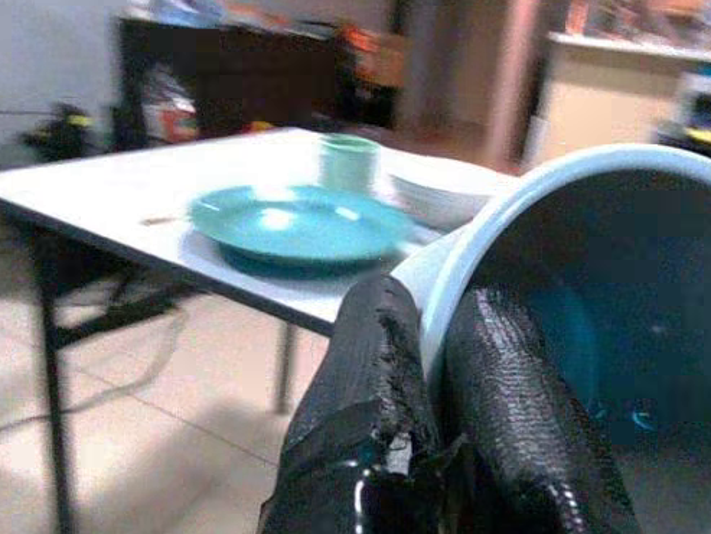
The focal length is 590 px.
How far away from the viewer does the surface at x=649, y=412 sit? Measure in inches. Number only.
5.0

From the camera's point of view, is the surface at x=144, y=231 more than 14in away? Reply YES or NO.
YES

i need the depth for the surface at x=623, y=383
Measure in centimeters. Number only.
13.5

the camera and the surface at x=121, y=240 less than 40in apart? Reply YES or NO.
YES

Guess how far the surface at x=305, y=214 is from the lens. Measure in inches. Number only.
26.0

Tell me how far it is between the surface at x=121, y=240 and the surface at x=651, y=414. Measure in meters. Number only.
0.539

